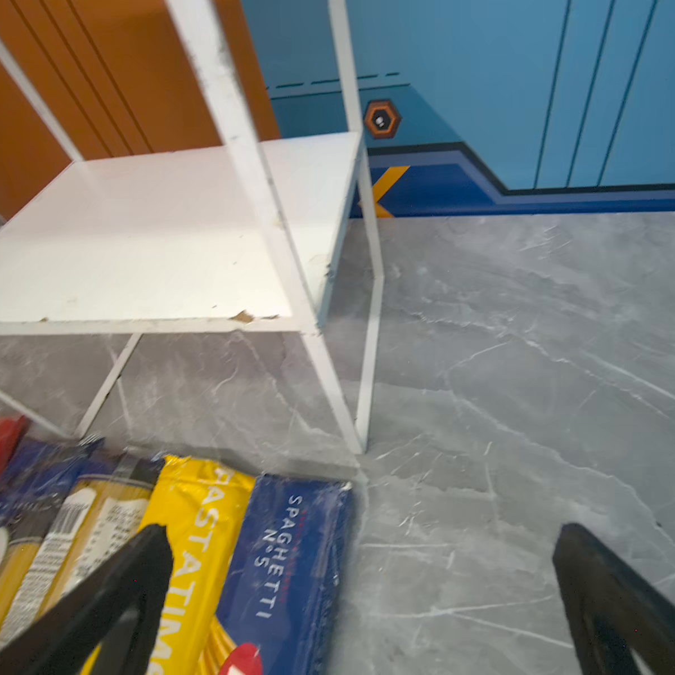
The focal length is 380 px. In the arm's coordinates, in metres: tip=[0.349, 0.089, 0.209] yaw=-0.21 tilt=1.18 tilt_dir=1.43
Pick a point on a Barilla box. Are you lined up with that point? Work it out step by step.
Barilla box: at (274, 612)
Going straight down, the gripper lands at: (415, 622)
Offset right in the picture ≈ -0.081 m
Offset up in the picture ≈ 0.003 m
Picture right, in the arm's axes = (cos(yaw), sin(yaw)) = (cos(-0.21), sin(-0.21)) = (0.978, -0.208)
Picture up, in the arm's axes = (-sin(yaw), cos(yaw)) = (0.208, 0.978)
Move = offset right · picture right + offset up · picture up = -0.081 · (0.978, -0.208) + 0.003 · (0.208, 0.978) = (-0.079, 0.020) m
New position = tip + move = (0.349, 0.089) + (-0.079, 0.020) = (0.270, 0.109) m
Distance to move = √((-0.079)² + 0.020²) = 0.081 m
Lined up (within 0.02 m)? 0.081 ≥ 0.02, so no
